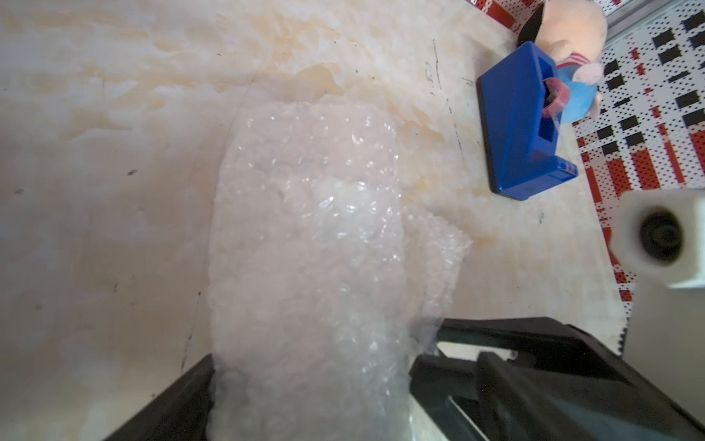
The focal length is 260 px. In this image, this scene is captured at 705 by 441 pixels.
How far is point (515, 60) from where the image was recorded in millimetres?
294

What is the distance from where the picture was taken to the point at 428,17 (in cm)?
30.8

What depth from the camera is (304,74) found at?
0.198 m

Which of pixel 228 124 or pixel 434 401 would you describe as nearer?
pixel 434 401

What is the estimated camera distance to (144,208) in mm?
130

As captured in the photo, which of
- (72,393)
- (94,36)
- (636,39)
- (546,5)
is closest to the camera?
(72,393)

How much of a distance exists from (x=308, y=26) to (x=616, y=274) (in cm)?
58.4

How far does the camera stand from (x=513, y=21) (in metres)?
0.455

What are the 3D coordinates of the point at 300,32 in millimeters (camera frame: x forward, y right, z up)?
(204, -41, 138)

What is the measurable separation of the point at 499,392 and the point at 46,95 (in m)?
0.220

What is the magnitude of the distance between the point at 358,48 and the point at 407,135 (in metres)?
0.084

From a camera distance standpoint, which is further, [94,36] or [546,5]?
[546,5]

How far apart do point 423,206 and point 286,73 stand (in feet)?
0.488

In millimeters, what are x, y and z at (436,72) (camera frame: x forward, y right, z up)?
(290, 93, 153)

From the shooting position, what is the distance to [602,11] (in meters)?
0.359

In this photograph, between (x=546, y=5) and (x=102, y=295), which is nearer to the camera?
(x=102, y=295)

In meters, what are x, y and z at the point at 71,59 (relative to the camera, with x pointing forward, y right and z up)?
(0.127, -0.140, 0.075)

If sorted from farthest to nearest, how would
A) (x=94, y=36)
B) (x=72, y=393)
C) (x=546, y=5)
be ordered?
1. (x=546, y=5)
2. (x=94, y=36)
3. (x=72, y=393)

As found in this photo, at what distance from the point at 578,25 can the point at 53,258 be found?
0.553 meters

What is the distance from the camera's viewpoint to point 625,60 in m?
0.491

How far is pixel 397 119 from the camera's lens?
240 mm

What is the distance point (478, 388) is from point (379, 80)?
22.9 centimetres

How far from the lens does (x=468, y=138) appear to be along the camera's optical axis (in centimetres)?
29.4
